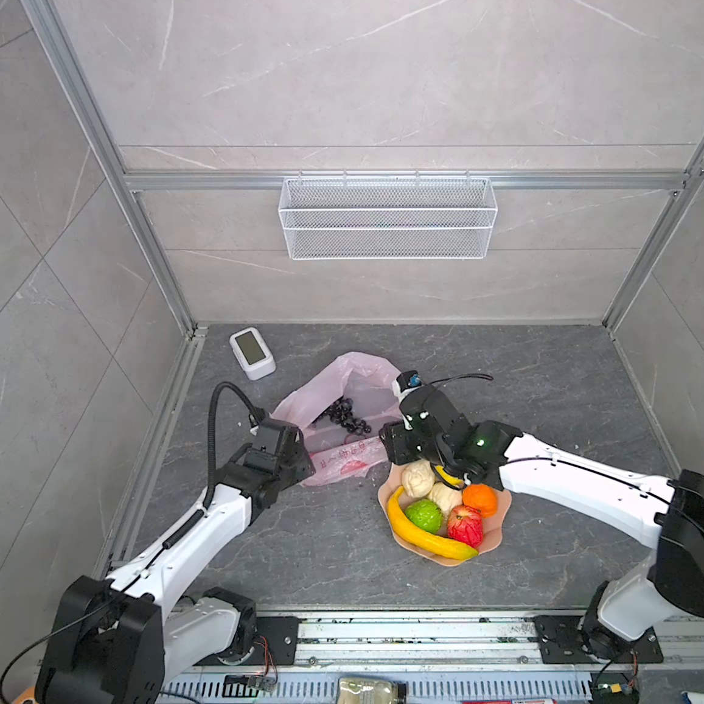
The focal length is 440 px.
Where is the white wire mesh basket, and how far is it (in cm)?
(315, 224), 90.1 cm
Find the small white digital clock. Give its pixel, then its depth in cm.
(249, 348), 112.5 cm
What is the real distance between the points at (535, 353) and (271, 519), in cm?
76.8
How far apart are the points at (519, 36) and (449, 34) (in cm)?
11.9
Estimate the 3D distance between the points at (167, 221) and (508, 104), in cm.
77.0
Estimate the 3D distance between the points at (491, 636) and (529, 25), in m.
1.04
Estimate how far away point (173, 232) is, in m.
1.05
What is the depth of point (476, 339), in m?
1.20
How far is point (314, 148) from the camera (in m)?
0.90
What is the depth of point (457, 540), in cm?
79.3
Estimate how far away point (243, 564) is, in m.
0.83
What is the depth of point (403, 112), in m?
0.84
